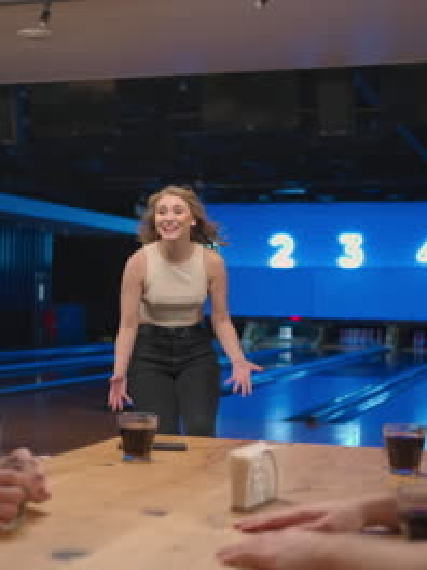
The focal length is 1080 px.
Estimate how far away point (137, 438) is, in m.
2.047
